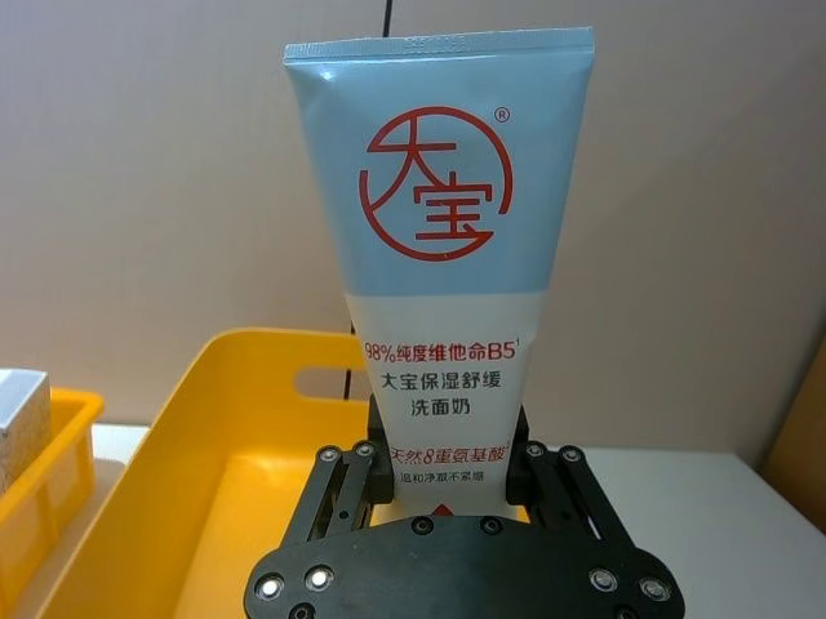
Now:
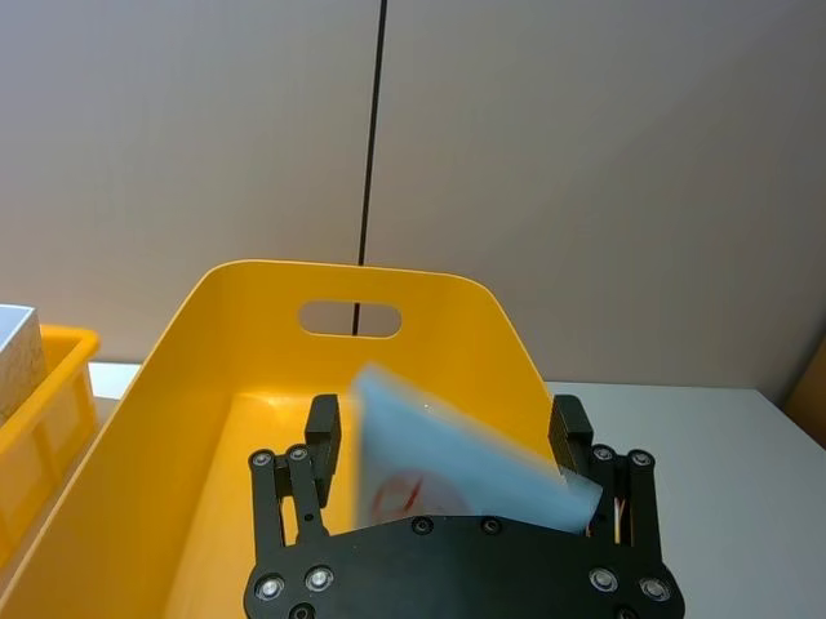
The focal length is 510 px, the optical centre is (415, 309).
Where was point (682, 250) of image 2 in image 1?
[653, 320]
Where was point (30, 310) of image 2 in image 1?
[43, 374]
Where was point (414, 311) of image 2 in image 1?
hidden
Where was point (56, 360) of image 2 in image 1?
[61, 422]
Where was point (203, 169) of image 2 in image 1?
[210, 245]
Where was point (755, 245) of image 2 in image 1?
[721, 316]
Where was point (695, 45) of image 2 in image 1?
[651, 142]
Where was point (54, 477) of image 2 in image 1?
[51, 538]
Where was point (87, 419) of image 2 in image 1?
[85, 480]
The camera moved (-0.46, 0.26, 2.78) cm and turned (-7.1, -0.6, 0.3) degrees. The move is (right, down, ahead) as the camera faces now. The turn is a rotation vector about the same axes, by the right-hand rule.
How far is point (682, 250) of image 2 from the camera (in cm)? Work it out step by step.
Same point in image 1: (653, 320)
Lens distortion: small
With the camera's turn undone = (653, 320) rotated by (7.1, 0.6, -0.3) degrees = (661, 255)
Disparity in x = 661 - 682 = -21 px
Pixels from centre = 661 - 415 = 246 px
Depth = (focal length * move right - pixels from centre * move ahead) / disparity = (510 * (-0.46) - 246 * 2.78) / (-21) = (-234.6 - 683.88) / (-21) = -918.48 / (-21) = 43.7 cm
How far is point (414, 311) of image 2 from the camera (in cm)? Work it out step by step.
Same point in image 1: hidden, so can't triangulate
Estimated depth ~ 39.4 cm
